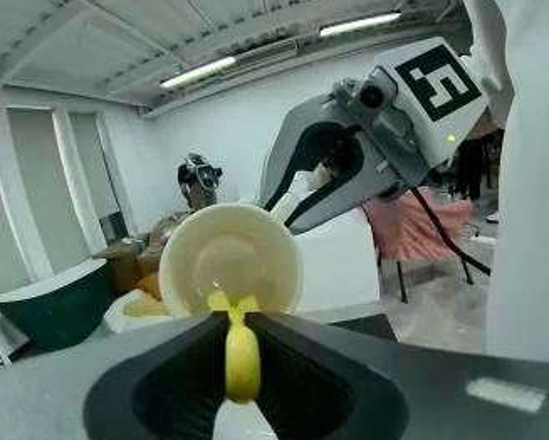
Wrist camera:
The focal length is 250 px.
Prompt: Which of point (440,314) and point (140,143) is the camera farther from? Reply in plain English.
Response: Comparing point (440,314) with point (140,143), the object at greater depth is point (140,143).

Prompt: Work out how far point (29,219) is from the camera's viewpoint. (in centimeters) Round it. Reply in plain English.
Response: The camera is separated from point (29,219) by 197 centimeters.

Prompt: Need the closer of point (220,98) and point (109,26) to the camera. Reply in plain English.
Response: Comparing how far point (220,98) and point (109,26) are from the camera, the nearer is point (109,26).

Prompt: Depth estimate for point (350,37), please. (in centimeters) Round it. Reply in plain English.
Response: Seen from the camera, point (350,37) lies at a depth of 366 centimeters.

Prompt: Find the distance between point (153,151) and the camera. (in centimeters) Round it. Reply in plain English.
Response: The range from the camera to point (153,151) is 453 centimeters.

